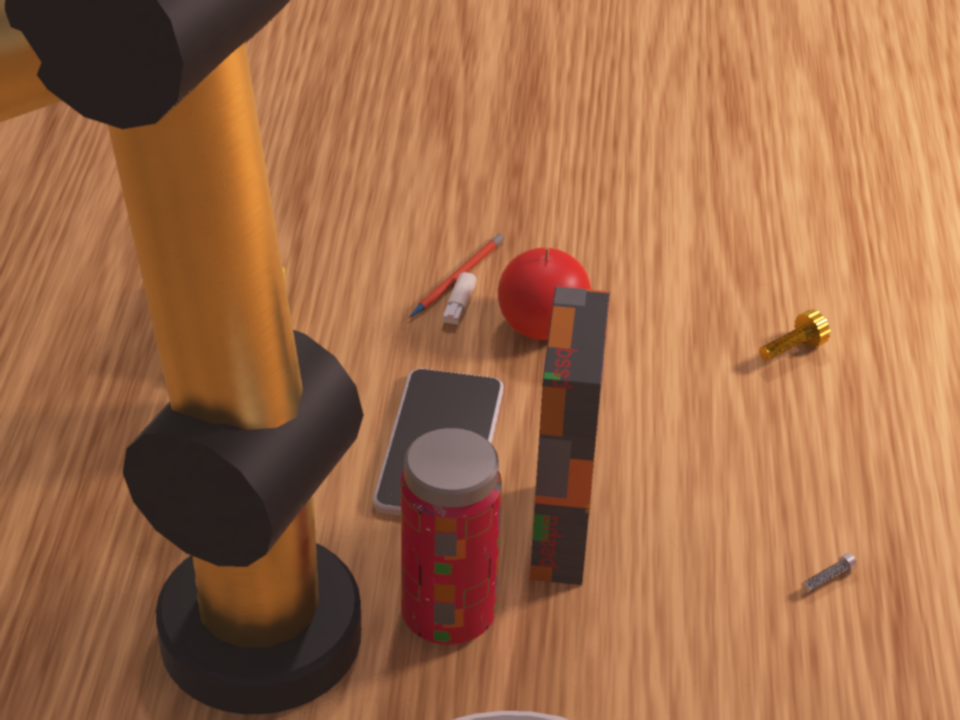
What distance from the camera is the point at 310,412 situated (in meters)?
1.04

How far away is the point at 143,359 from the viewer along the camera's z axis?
1376mm

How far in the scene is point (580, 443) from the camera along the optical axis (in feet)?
3.71

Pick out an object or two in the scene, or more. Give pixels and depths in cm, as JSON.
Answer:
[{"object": "box", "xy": [568, 433], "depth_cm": 112.6}, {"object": "pen", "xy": [456, 274], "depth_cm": 145.3}]

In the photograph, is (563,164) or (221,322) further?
(563,164)

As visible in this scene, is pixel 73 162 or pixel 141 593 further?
pixel 73 162

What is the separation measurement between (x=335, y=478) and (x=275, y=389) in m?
0.29

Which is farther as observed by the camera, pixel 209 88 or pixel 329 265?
pixel 329 265

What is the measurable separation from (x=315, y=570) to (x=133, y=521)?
183mm

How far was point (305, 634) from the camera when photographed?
1.13m

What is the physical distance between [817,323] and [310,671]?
0.50 metres

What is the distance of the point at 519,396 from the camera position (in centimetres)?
135.6

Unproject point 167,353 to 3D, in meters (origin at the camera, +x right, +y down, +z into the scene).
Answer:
(-0.169, -0.004, 0.986)

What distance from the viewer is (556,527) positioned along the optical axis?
1181 mm

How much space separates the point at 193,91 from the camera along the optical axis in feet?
2.88

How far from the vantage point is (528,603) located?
1.20 metres

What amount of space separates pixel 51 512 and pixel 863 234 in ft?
2.30

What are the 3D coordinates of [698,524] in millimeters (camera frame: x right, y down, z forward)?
(151, 114, 1261)
